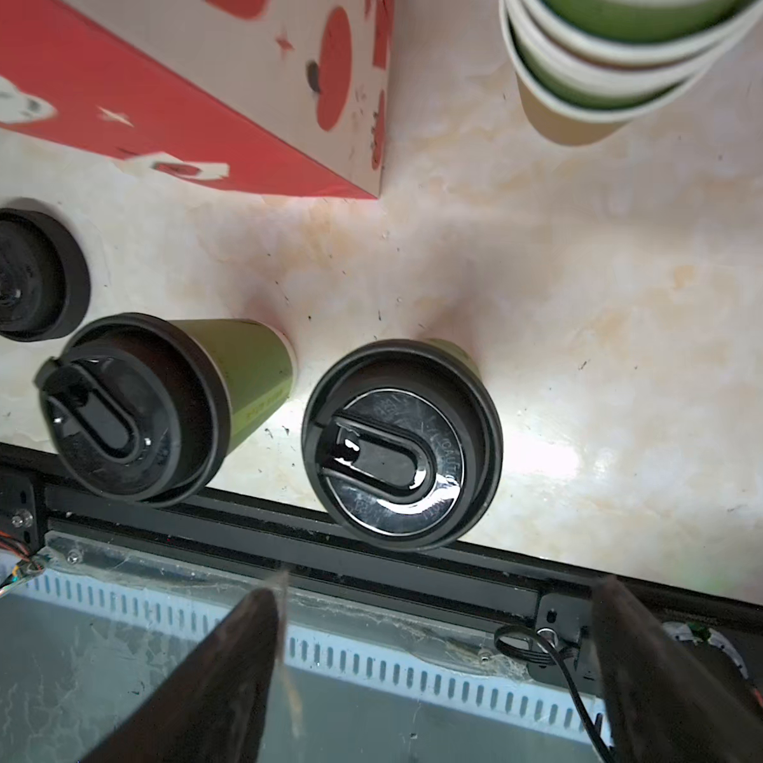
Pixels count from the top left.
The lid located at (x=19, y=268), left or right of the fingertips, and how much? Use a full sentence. The lateral shift required before the jaws line up with the lid located at (x=19, y=268) is 282 millimeters to the left.
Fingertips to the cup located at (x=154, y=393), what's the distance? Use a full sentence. The distance separating the cup located at (x=154, y=393) from the fingertips is 155 millimeters.
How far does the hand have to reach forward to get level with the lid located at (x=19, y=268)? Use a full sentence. Along the gripper's pointing direction, the lid located at (x=19, y=268) lies ahead of the fingertips by 233 millimeters.
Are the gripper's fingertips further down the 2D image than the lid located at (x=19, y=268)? Yes.
